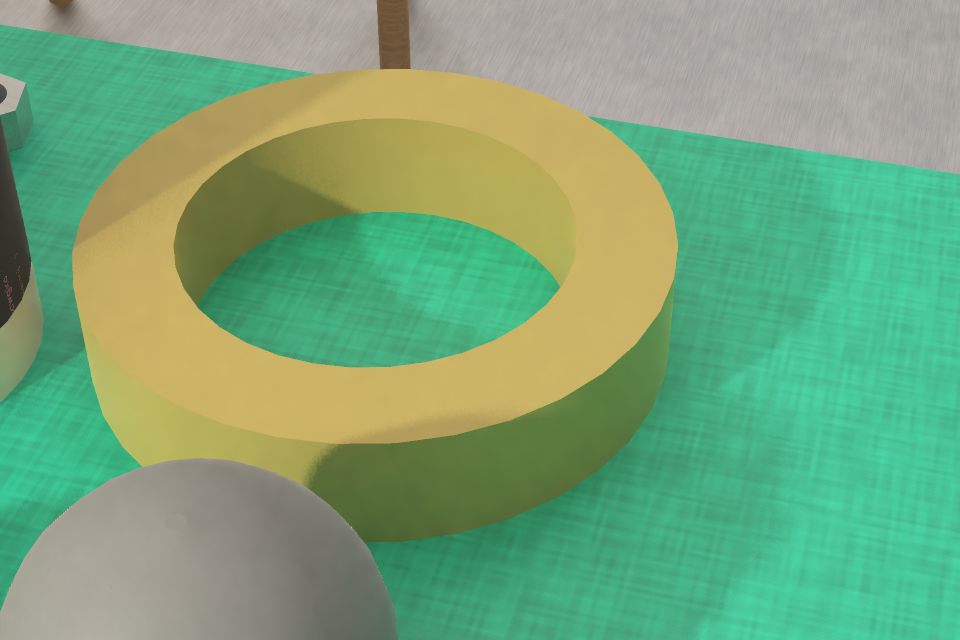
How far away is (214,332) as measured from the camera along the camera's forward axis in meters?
0.309

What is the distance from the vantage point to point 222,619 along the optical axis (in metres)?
0.223

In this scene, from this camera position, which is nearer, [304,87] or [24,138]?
[304,87]

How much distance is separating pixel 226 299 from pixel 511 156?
0.211ft

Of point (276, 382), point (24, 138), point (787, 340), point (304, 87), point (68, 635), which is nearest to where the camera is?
point (68, 635)

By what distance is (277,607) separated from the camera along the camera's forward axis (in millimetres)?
226

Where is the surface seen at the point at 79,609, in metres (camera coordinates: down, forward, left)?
(0.037, 0.225, 0.051)

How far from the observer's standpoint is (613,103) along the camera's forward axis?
5.897 feet

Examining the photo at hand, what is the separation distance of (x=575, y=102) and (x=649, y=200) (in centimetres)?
147.7

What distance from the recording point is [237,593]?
225mm

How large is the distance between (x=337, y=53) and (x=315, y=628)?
1.680 metres

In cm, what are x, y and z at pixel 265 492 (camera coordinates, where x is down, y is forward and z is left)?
(2.4, 23.9, 2.9)

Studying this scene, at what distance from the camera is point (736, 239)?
36.7cm

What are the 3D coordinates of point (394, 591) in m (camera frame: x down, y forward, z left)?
(0.046, 0.295, 0.014)

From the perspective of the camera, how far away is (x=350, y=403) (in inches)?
11.60

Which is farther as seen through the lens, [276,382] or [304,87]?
[304,87]

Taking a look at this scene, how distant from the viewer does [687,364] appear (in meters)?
0.338

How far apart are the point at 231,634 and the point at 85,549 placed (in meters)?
0.024

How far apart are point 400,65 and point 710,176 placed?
1211 millimetres

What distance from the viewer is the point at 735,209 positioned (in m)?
0.375

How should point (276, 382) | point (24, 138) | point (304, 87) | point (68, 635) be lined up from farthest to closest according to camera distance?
point (24, 138) > point (304, 87) > point (276, 382) > point (68, 635)

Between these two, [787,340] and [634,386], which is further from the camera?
[787,340]

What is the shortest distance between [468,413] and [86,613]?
87 millimetres
